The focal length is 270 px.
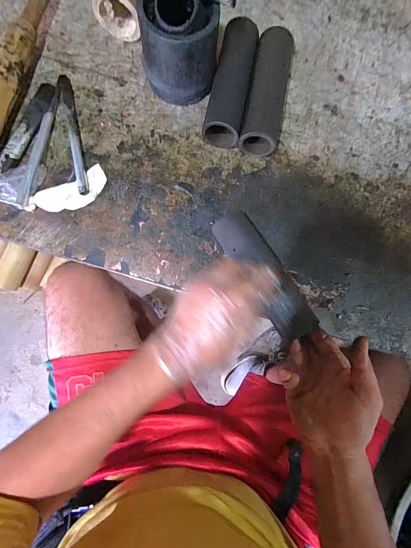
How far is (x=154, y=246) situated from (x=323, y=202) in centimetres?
26.8

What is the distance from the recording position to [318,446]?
28.8 centimetres

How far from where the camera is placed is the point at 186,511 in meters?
0.280

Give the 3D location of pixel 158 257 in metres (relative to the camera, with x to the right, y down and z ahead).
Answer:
(-0.068, -0.023, 0.388)

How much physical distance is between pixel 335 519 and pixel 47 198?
520 mm

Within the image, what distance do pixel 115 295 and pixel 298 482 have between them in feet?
1.324

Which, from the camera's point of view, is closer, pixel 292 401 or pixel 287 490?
pixel 292 401

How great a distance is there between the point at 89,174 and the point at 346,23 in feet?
1.624

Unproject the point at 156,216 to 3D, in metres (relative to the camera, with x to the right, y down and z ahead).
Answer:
(-0.072, -0.085, 0.394)

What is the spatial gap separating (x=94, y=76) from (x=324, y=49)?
14.92 inches

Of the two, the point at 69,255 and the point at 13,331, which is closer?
the point at 69,255

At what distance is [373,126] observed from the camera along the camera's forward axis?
0.435 metres

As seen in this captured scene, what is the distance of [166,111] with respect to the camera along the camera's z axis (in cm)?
41.6

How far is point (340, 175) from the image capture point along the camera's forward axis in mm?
423

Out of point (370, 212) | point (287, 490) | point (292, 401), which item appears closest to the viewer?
point (292, 401)

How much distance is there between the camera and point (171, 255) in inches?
15.33

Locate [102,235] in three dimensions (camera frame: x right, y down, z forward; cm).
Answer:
(-14.8, -5.5, 38.5)

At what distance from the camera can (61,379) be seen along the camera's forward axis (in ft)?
1.324

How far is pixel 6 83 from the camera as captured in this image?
1.204 ft

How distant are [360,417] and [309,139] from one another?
39.1 cm

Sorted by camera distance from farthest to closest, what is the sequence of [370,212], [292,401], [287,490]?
[370,212], [287,490], [292,401]

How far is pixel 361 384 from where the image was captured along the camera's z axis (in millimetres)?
270
